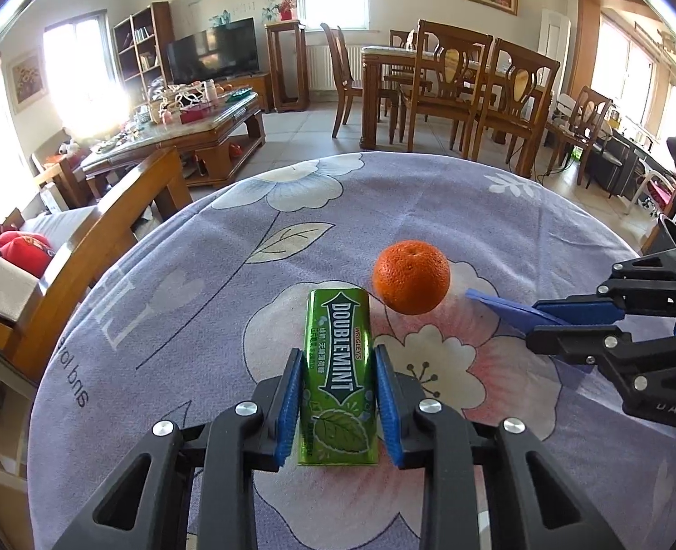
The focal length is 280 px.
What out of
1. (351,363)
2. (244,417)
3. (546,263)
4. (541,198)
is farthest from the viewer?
(541,198)

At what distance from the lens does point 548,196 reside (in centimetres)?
20.6

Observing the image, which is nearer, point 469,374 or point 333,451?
point 333,451

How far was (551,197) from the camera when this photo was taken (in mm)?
206

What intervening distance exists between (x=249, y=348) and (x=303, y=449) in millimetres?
59

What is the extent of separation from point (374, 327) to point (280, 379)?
5.7cm

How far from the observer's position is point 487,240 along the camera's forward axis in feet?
0.568

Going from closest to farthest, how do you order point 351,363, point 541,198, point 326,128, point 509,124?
1. point 351,363
2. point 541,198
3. point 509,124
4. point 326,128

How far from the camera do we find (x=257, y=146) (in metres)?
1.931

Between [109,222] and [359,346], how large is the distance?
757 mm

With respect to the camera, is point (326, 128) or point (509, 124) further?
point (326, 128)

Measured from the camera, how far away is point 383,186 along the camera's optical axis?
0.208 metres

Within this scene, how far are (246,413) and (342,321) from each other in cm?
5.5

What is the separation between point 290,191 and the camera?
0.667 feet

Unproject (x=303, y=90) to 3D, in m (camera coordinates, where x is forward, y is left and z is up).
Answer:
(2.470, 0.358, 1.951)

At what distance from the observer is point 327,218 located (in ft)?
0.609

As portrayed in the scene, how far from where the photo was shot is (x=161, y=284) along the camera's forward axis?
0.486 ft

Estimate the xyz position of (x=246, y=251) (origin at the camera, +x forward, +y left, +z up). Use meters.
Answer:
(0.167, 0.057, 0.015)

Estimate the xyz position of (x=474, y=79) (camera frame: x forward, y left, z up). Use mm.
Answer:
(1196, -791, 1153)

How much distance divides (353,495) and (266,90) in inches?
126.70

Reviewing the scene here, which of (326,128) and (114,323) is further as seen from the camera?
(326,128)

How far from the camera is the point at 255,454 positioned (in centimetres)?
5.9

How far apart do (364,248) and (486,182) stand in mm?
142
